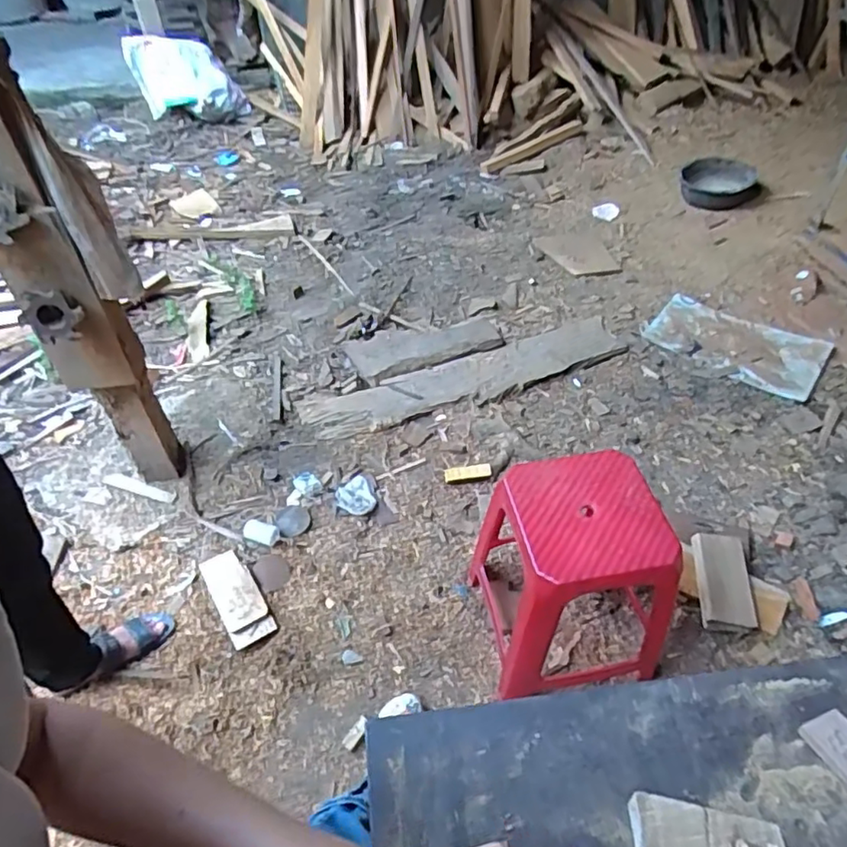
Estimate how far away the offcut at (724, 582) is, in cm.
140.4
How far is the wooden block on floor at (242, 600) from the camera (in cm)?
145.1
